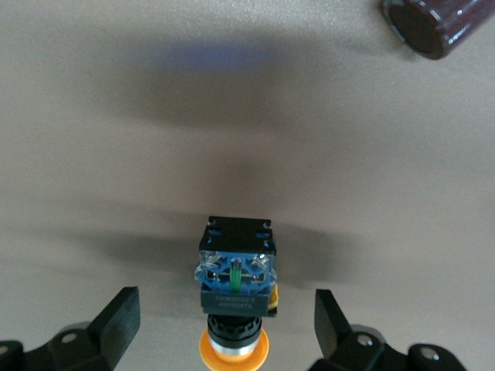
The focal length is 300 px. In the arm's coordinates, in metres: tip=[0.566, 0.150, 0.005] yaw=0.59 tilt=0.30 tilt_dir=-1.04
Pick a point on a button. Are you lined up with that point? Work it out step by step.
Button: at (233, 297)
Where the gripper would land: (229, 295)
Gap right in the picture ~ 0.003 m
Gap up in the picture ~ 0.016 m
Picture right, in the arm's axes = (cos(yaw), sin(yaw)) = (cos(0.59), sin(0.59)) = (0.831, 0.556)
Picture up, in the arm's axes = (-sin(yaw), cos(yaw)) = (-0.556, 0.831)
Move = gap right * picture right + gap up * picture up = 0.003 * (0.831, 0.556) + 0.016 * (-0.556, 0.831) = (-0.006, 0.015) m
Target = tip + move = (0.566, 0.150) + (-0.006, 0.015) = (0.560, 0.165) m
Distance to move = sqrt((-0.006)**2 + 0.015**2) = 0.016 m
Lined up (within 0.02 m)? 0.016 < 0.02, so yes
